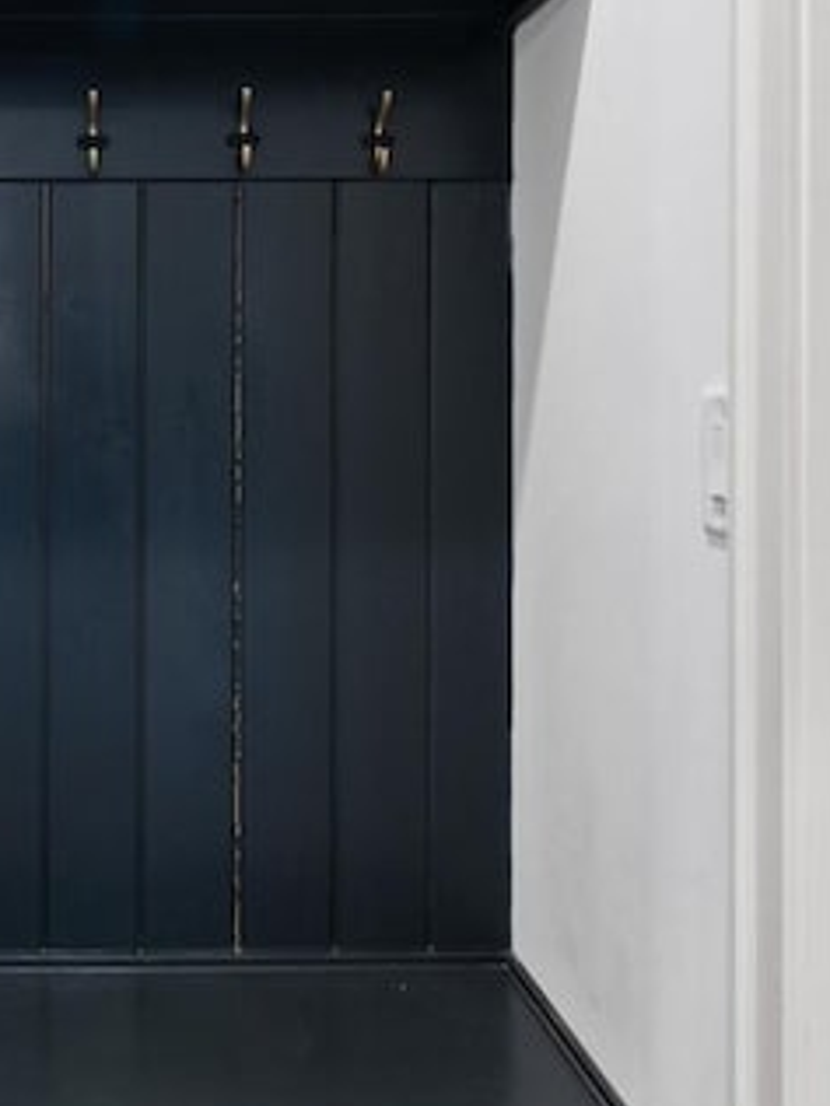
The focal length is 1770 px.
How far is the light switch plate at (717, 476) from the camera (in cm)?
161.2
